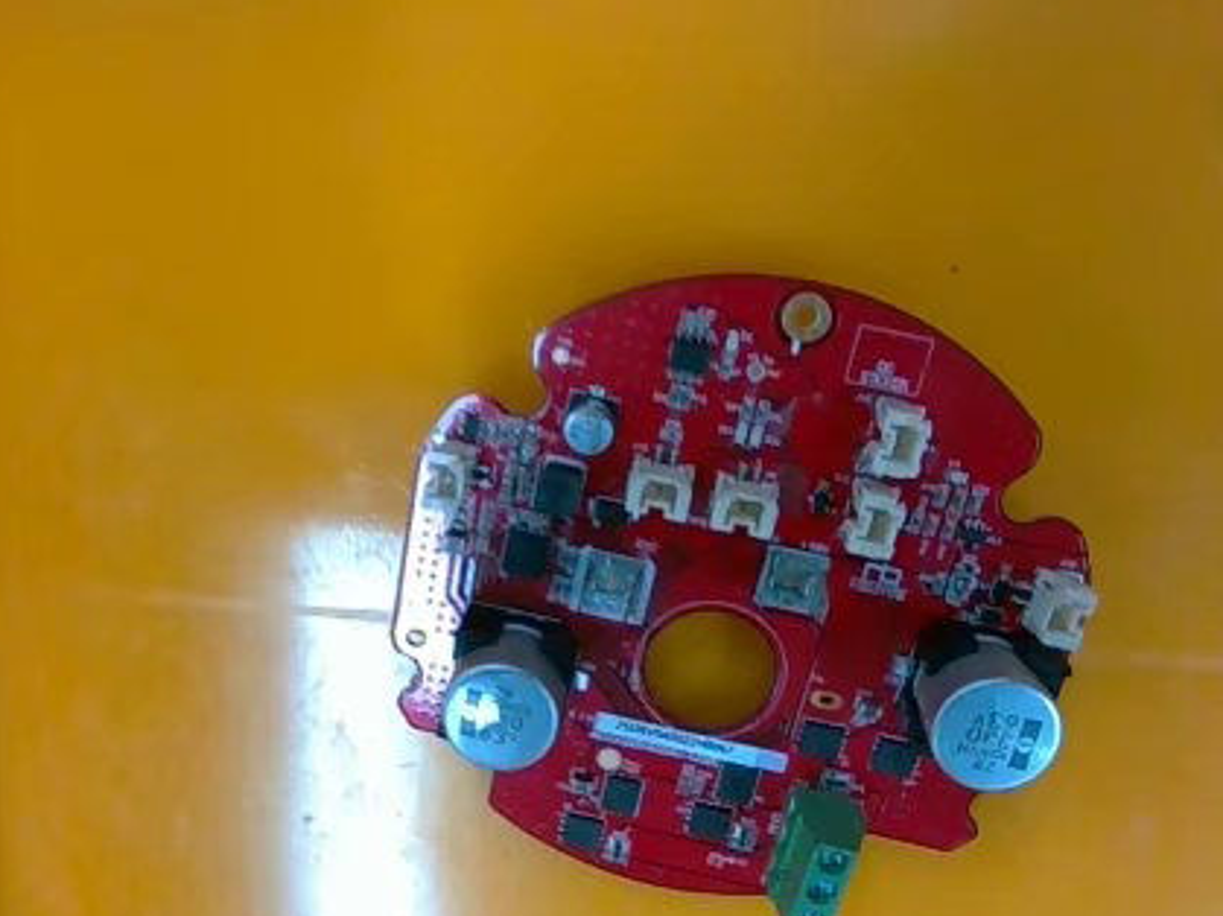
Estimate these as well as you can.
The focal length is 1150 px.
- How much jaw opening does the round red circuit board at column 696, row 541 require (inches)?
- It measures about 3.5 inches.
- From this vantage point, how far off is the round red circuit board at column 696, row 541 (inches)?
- Its depth is about 6.1 inches.
